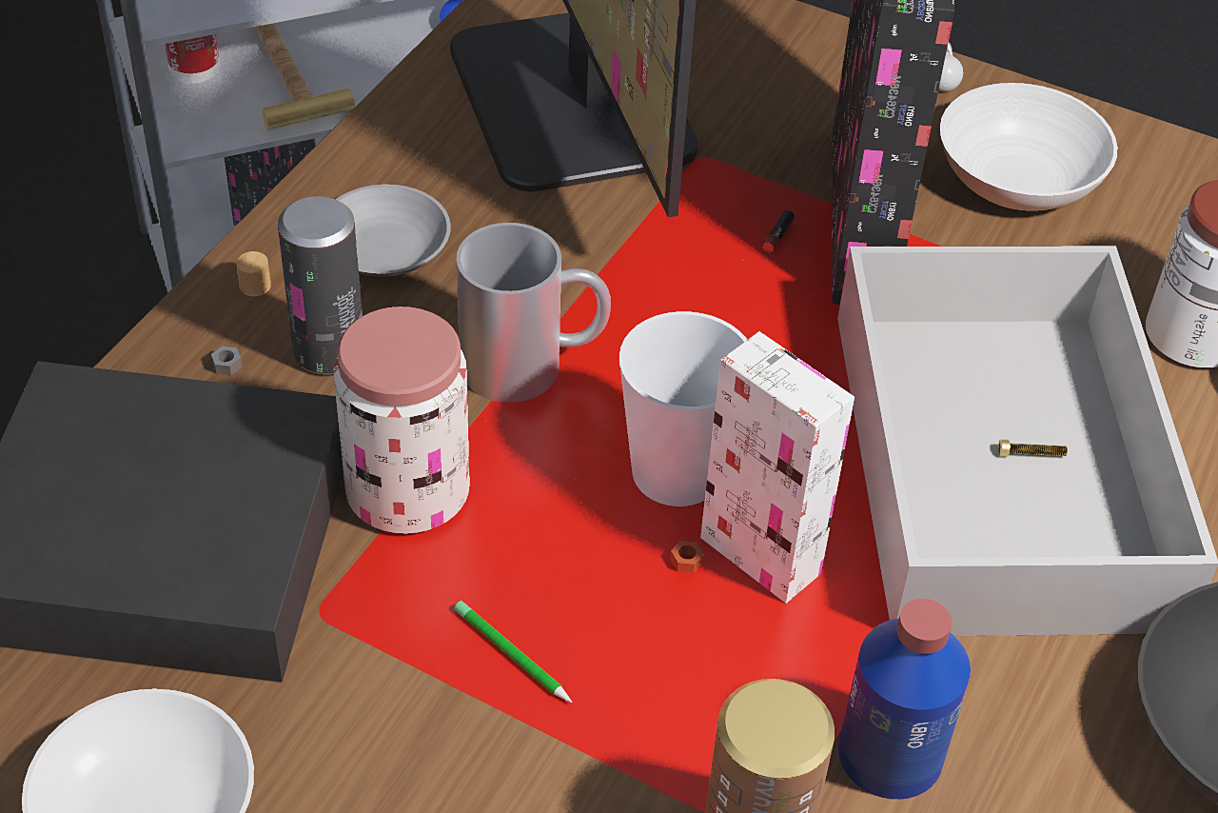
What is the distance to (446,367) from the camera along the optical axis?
48.30 inches

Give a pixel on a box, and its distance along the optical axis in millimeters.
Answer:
[884, 122], 1354 millimeters

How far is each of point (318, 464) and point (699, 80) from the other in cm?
57.5

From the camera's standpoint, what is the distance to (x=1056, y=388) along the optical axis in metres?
1.428

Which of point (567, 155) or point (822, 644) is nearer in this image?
point (822, 644)

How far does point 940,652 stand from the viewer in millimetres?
1112

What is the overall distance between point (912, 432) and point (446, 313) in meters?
0.363

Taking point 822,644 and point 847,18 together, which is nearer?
point 822,644

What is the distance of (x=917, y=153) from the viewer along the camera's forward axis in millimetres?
1372

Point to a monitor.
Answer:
(566, 100)

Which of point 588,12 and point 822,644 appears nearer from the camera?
point 822,644

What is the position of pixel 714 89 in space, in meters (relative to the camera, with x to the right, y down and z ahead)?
(0.091, -0.274, 1.663)

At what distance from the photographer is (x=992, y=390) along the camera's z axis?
1.425 meters

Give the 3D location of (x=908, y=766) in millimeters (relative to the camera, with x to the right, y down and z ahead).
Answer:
(181, 218, 1160)

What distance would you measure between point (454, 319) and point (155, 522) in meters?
0.313

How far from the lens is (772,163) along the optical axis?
159.9cm

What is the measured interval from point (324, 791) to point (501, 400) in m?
0.343

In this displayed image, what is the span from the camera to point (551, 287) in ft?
4.398

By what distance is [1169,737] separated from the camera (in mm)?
1206
